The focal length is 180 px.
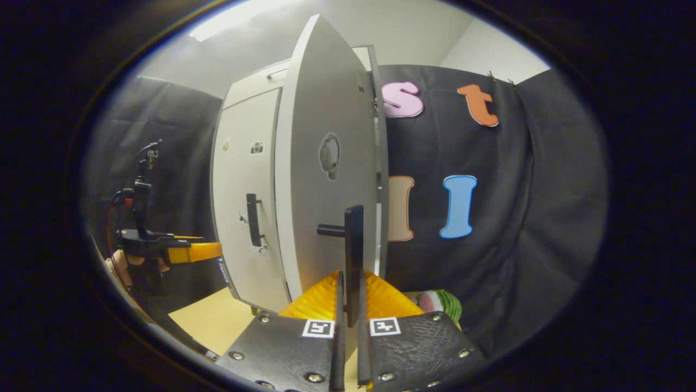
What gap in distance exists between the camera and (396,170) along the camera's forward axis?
674 millimetres

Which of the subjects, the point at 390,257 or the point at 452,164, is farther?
the point at 390,257

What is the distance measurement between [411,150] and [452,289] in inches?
31.99

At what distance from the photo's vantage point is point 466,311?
660mm

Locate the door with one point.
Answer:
[320,179]

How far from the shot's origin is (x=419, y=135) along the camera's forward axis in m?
0.635

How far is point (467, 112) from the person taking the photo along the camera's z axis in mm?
548

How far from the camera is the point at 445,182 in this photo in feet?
2.050

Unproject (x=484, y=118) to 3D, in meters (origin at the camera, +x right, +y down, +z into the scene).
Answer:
(0.609, -0.415, 0.521)

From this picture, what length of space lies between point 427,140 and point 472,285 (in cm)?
85.4

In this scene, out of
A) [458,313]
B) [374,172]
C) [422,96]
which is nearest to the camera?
[374,172]

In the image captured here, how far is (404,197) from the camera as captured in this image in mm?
678

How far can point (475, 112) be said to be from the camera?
21.02 inches

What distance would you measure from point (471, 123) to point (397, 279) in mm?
885

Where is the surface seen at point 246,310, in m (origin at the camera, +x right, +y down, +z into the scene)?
(-0.462, 0.561, 0.527)

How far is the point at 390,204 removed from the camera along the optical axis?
69.5cm

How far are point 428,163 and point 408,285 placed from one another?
650 millimetres
